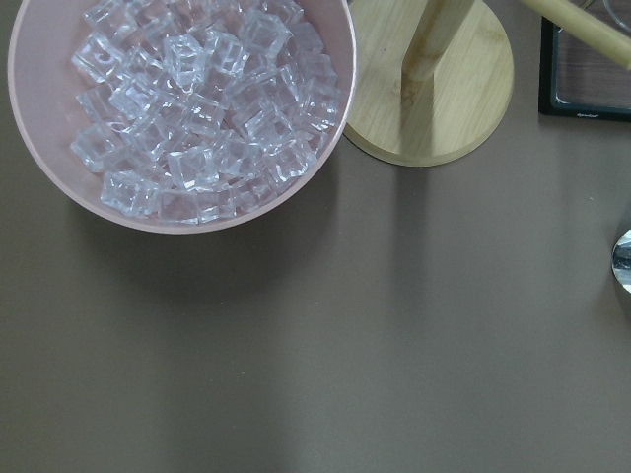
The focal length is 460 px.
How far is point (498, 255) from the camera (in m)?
0.351
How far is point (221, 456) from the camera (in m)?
0.333
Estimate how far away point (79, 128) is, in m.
0.292
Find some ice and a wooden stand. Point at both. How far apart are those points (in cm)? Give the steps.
Ice: pixel (97, 140), depth ≈ 28.9 cm
Wooden stand: pixel (435, 88), depth ≈ 35.2 cm
Gap across the image ≈ 23.7 cm
Depth gap = 35.2 − 28.9 = 6.3 cm
Total distance = √(gap across the image² + depth gap²) = √(23.7² + 6.3²) = 24.5 cm
